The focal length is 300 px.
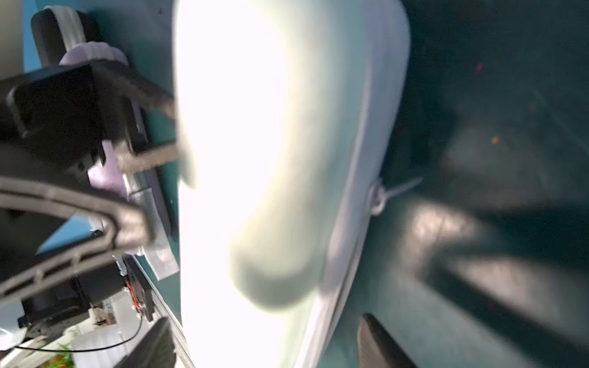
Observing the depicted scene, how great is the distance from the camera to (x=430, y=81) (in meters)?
0.087

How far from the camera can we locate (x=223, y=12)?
0.071 m

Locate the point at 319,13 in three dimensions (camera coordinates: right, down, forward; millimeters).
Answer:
(5, -35, 65)

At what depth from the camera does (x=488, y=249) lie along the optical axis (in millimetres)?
91

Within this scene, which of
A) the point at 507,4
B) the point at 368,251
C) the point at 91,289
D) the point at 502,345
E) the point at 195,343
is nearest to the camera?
the point at 507,4

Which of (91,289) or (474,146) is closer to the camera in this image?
(474,146)

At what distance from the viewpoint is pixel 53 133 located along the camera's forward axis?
13.5cm

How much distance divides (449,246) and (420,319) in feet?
0.099

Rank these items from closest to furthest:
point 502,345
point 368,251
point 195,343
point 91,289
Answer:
point 502,345 < point 368,251 < point 195,343 < point 91,289

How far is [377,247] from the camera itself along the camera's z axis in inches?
4.52

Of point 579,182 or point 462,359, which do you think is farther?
point 462,359

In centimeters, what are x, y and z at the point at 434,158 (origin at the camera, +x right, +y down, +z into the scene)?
(4.0, -0.7, 9.2)

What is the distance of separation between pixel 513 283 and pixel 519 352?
20mm

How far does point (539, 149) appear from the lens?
0.077 m

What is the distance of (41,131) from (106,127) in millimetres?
33

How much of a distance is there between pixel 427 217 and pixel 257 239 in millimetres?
53

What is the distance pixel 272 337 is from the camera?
111 millimetres

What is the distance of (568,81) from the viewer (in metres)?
0.070

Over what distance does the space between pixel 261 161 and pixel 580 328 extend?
87 mm

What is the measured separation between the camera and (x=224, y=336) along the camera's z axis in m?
0.120

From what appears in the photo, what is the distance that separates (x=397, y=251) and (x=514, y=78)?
0.193 ft

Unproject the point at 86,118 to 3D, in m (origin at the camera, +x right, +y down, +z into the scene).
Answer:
(-0.116, -0.034, 0.150)
